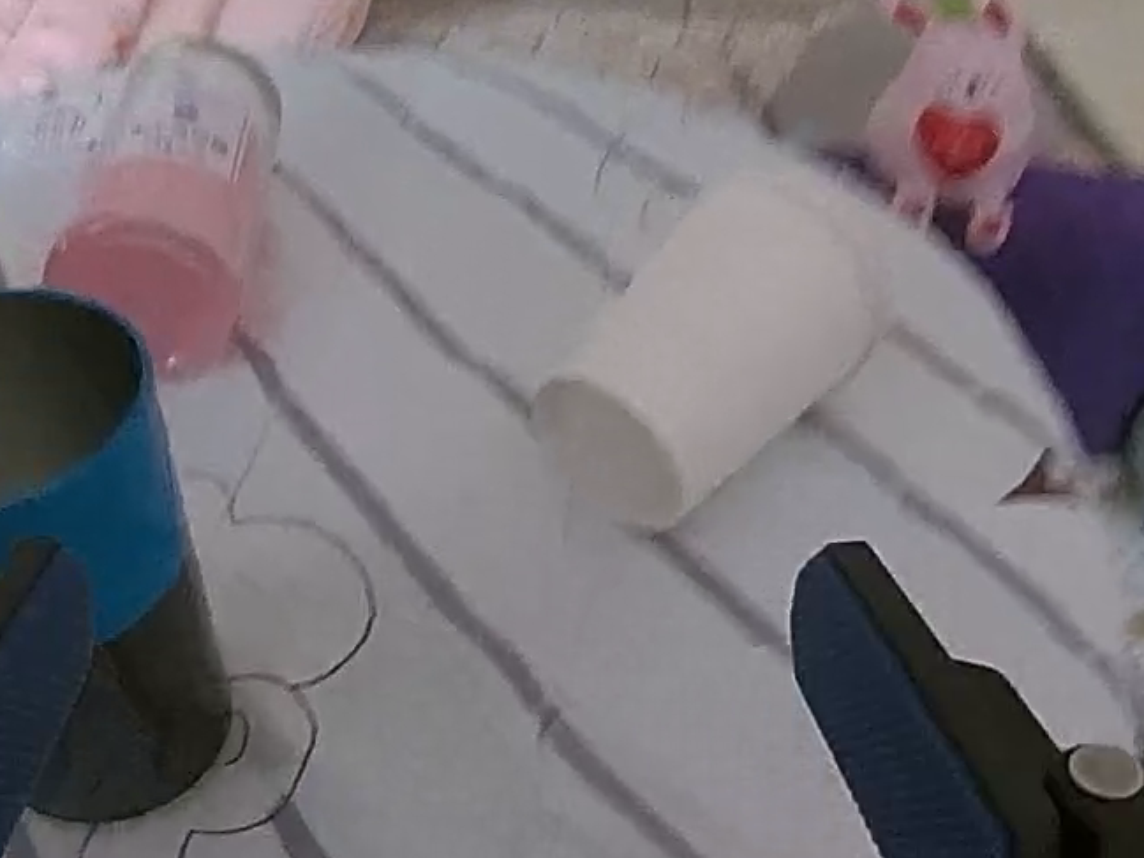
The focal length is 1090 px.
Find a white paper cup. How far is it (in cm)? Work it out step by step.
Position in the image: (765, 295)
Opposite edges: (592, 502), (850, 198)
Apparent span = √((850 - 592)² + (502 - 198)²) = 399 px
Actual span ≈ 11.3 cm
Depth = focal length · actual span / apparent span = 1090 · 11.3 / 399 = 30.9 cm
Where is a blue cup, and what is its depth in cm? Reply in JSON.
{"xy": [0, 421], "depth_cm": 21.8}
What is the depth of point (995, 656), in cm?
24.2
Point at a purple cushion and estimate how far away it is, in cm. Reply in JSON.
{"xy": [1118, 270], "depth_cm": 64.5}
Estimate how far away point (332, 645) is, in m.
0.260
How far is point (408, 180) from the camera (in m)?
0.445
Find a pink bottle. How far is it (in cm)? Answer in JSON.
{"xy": [157, 238], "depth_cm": 32.3}
